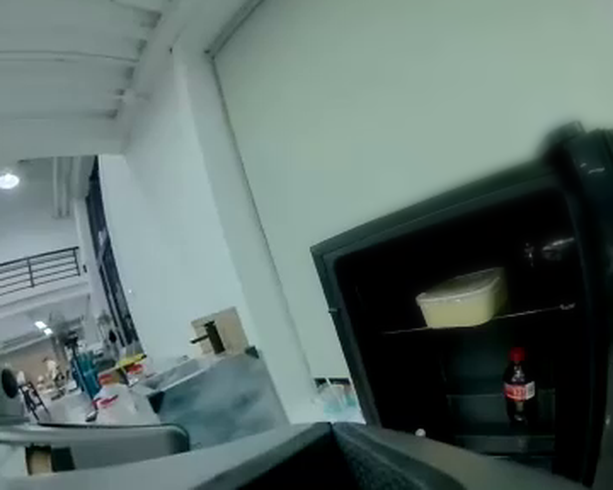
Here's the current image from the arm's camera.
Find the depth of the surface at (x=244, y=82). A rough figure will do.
~140cm
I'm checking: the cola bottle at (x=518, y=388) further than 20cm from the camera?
yes
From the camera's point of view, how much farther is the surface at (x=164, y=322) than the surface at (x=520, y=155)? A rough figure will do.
~133cm
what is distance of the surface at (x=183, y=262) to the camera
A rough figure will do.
~158cm
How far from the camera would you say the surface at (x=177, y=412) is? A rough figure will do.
~78cm
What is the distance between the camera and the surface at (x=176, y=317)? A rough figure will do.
~177cm
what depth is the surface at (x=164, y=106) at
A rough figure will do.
~162cm
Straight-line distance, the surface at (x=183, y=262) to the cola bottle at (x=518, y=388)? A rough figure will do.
~172cm
